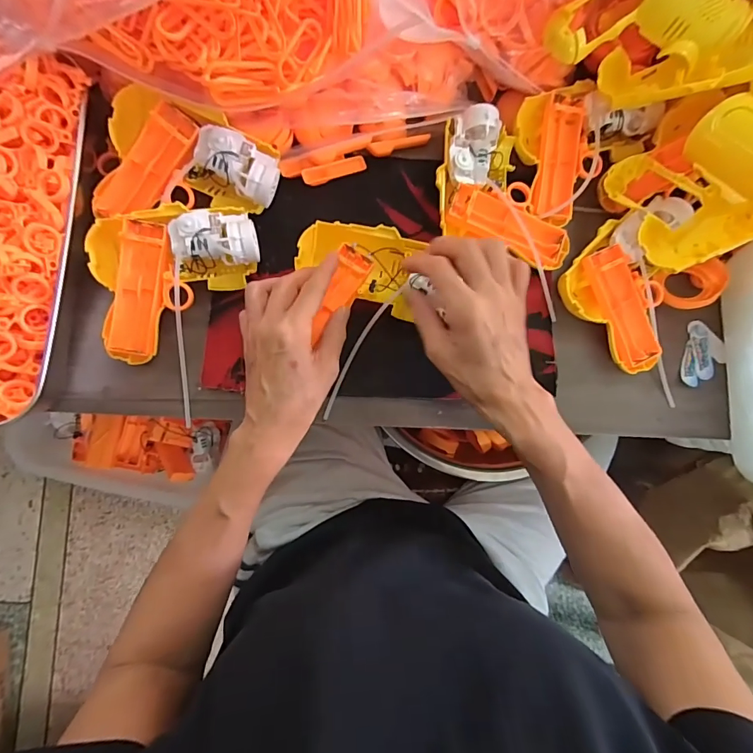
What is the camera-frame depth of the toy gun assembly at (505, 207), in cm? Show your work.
Opposite edges: (444, 148), (562, 264)
Real size across the view ~ 15.3 cm
Apparent size = sqrt((562 - 444)**2 + (264 - 148)**2) = 165 px
Focal length ~ 420 px
Depth = focal length * real size / apparent size = 420 * 15.3 / 165 = 38.9 cm
